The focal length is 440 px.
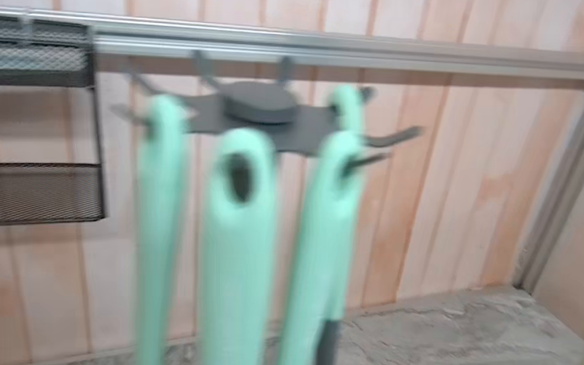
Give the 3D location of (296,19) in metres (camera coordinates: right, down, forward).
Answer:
(0.004, -0.169, 0.512)

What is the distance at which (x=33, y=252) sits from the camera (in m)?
0.494

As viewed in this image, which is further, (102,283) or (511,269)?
(511,269)

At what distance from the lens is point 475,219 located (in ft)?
2.483

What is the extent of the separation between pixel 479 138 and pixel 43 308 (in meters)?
0.645

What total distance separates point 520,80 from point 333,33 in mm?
322

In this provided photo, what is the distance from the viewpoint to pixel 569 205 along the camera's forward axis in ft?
2.520

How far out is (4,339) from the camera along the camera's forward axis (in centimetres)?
51.6

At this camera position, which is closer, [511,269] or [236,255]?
[236,255]

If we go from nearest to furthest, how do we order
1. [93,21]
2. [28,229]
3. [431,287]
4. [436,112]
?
[93,21] < [28,229] < [436,112] < [431,287]

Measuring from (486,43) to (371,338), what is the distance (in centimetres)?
41.4

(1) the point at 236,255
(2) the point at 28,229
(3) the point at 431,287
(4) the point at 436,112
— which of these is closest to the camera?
(1) the point at 236,255

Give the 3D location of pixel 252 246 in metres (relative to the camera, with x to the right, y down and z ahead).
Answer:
(-0.011, 0.017, 0.120)

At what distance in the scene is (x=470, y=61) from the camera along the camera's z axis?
23.18 inches

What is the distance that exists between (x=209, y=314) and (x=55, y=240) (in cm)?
44.8

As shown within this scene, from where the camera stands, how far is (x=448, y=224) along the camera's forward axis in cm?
73.6

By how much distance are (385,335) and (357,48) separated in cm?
38.0

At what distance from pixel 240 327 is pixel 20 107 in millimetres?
418

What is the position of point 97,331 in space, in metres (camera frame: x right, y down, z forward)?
(-0.256, 0.185, 0.560)

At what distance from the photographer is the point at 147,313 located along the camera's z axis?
0.157 metres

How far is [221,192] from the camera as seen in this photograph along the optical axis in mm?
116

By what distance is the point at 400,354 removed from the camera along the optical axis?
615 mm
